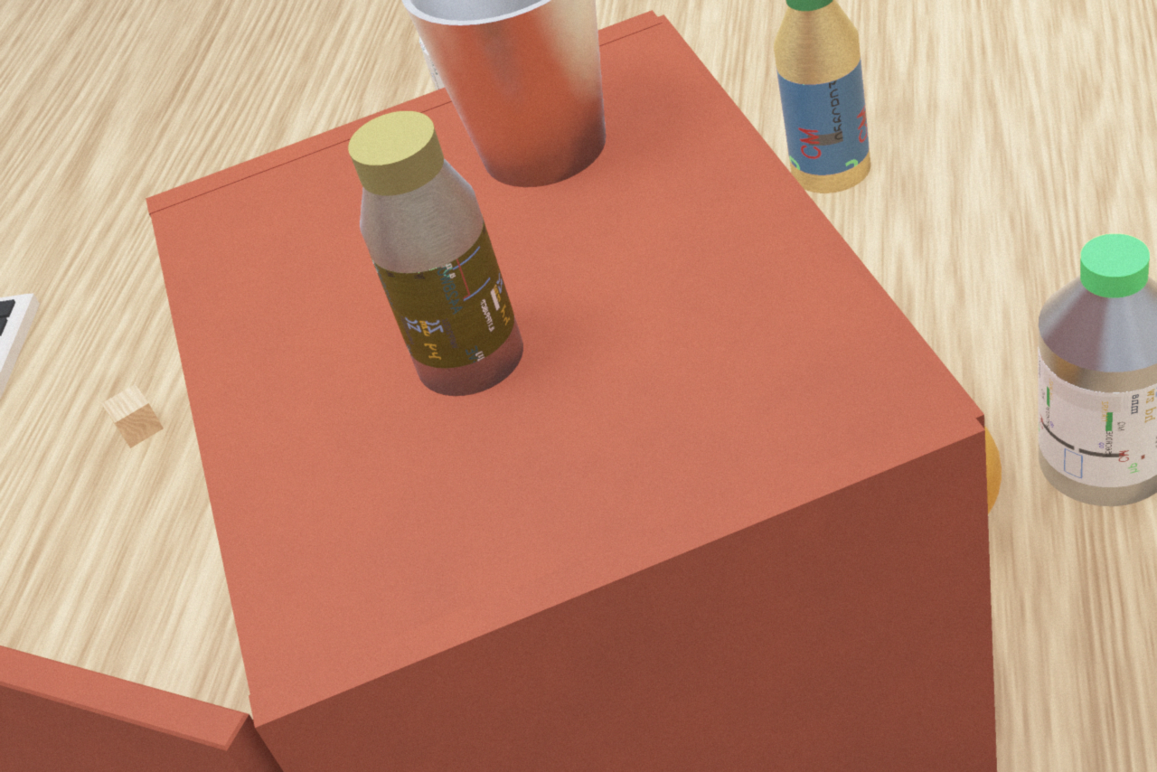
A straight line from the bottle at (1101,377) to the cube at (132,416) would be 57.3 centimeters long.
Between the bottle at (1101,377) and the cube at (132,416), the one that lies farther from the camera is the cube.
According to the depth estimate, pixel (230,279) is 65.4 centimeters from the camera.
